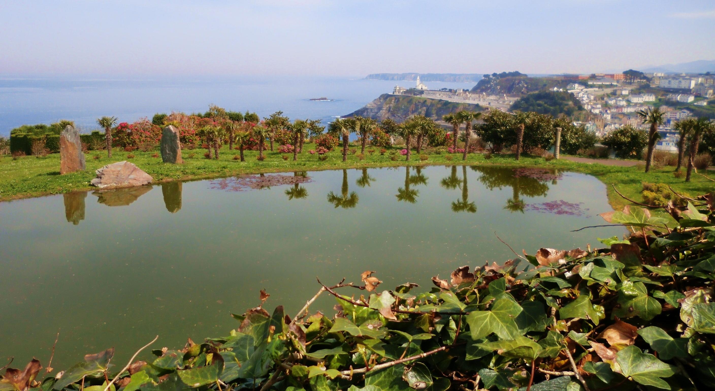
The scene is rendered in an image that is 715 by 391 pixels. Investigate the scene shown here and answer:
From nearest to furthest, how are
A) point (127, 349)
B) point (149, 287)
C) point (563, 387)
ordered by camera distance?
point (563, 387), point (127, 349), point (149, 287)

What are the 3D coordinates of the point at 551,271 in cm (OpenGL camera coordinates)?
(52, -20, -113)

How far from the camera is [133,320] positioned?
6.04 meters

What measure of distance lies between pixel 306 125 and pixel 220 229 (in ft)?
32.4

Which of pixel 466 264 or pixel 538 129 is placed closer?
pixel 466 264

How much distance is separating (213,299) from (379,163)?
498 inches

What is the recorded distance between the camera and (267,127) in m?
22.6

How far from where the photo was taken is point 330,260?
800 cm

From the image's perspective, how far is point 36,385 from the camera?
1061mm

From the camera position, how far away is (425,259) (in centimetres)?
801

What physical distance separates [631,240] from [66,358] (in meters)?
6.25

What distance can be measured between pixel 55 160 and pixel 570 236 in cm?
2037

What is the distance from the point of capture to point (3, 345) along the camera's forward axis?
5.49 metres

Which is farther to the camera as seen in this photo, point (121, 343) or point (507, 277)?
point (121, 343)

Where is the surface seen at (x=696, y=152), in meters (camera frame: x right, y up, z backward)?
(14.50, 1.82, -18.08)

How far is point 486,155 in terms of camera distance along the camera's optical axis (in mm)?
19953

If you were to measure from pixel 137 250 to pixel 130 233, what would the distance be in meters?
1.26

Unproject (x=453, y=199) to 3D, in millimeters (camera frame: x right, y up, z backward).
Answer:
(2913, -108, -12883)

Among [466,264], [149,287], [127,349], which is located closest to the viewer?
[127,349]

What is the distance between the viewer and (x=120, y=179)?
45.1 feet

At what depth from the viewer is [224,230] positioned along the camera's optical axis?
9688mm

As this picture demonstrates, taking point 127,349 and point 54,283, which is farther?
point 54,283

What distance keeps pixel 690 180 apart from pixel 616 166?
327cm
